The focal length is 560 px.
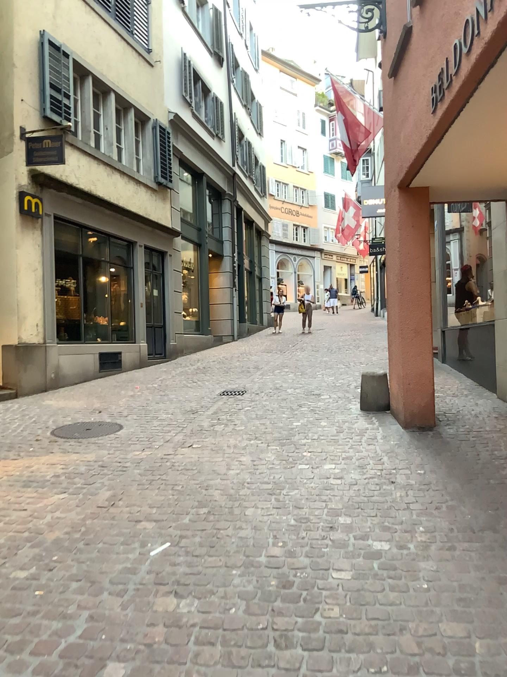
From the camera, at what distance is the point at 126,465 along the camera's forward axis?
4535 mm

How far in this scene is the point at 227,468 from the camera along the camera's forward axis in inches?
170

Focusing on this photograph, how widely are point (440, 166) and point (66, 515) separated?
3775 mm

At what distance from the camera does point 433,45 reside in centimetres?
359

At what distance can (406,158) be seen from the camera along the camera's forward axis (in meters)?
4.50

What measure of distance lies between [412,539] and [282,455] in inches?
70.1

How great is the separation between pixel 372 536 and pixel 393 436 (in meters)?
2.03

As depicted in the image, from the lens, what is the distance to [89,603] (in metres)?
2.46

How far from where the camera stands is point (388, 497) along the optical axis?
3504mm

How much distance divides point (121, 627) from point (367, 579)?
1078 millimetres

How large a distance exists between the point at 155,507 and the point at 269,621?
1.48m

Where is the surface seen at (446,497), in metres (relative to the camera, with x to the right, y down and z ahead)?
(1.19, 1.02, 3.44)

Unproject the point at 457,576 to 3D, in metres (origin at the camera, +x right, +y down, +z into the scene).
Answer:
(0.91, 1.09, 2.51)

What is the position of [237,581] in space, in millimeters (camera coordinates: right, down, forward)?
(-67, 1142, 2568)

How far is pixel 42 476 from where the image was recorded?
4.38m

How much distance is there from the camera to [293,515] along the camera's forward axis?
10.8 ft

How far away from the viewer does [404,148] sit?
456 centimetres
